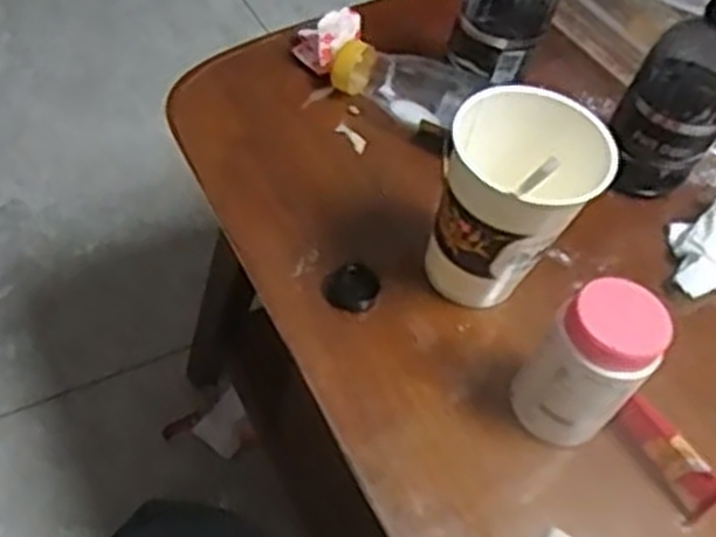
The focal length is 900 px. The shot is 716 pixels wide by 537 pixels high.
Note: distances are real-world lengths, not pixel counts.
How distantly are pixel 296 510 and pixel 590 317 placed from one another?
0.55 meters

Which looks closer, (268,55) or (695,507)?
(695,507)

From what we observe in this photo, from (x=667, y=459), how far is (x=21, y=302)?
0.76 metres

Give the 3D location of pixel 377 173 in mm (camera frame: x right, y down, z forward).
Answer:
(10, -69, 664)

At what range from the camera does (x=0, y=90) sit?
1.26 metres

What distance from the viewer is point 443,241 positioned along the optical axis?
1.900 ft

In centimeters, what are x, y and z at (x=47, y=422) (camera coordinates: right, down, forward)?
(-35.0, 17.6, 98.2)

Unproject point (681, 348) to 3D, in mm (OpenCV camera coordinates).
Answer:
(193, 46, 634)

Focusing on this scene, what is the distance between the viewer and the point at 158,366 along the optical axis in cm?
102.8

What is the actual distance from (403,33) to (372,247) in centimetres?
27.2

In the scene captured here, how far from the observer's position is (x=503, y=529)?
54.7 cm

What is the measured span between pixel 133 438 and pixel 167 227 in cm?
28.1

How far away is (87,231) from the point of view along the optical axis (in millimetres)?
1129

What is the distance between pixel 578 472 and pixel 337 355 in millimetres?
150

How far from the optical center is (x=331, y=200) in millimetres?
651

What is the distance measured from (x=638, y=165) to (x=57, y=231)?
0.73 m

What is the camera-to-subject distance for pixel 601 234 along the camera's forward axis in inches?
26.73

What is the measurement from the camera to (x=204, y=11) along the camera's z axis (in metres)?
1.38

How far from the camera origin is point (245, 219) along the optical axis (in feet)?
2.04
